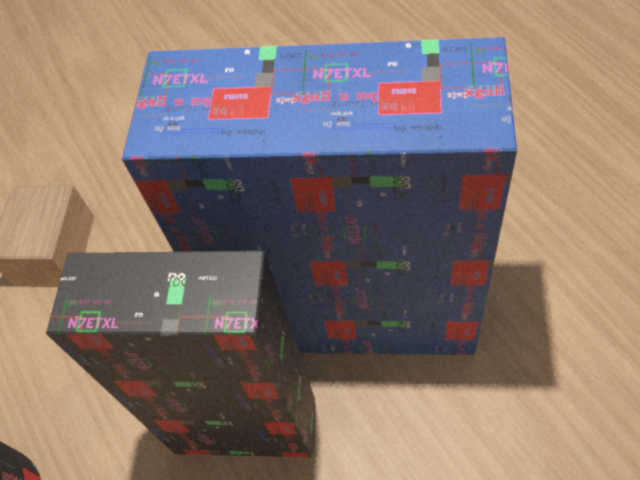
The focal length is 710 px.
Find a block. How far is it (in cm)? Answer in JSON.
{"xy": [41, 233], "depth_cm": 47.3}
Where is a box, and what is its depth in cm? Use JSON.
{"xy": [339, 179], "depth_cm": 28.9}
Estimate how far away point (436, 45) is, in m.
0.30
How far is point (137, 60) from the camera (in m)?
0.61
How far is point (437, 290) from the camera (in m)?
0.37
